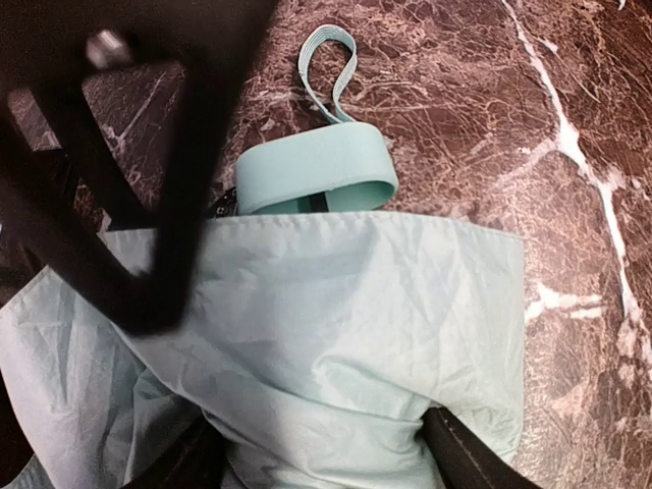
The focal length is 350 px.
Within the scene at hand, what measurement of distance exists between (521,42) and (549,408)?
162mm

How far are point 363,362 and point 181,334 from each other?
0.134 feet

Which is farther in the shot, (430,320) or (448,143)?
(448,143)

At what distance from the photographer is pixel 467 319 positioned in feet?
0.26

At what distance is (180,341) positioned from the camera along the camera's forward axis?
2.89 inches

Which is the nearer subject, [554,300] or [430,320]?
[430,320]

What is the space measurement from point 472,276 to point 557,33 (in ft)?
0.50

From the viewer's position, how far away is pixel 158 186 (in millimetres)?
150

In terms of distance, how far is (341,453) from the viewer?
67 millimetres

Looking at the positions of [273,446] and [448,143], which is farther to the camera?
[448,143]

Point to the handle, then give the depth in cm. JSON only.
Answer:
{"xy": [316, 175], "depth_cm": 10.2}

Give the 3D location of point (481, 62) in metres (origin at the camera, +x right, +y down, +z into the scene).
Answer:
(0.074, -0.083, 0.132)

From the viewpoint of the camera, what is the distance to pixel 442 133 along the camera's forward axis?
128 millimetres

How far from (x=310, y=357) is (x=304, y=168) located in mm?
57

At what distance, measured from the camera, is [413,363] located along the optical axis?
74 mm

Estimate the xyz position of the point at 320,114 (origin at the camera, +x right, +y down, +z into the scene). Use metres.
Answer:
(0.001, -0.056, 0.141)

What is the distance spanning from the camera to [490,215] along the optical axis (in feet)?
0.39

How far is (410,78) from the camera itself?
0.14 meters
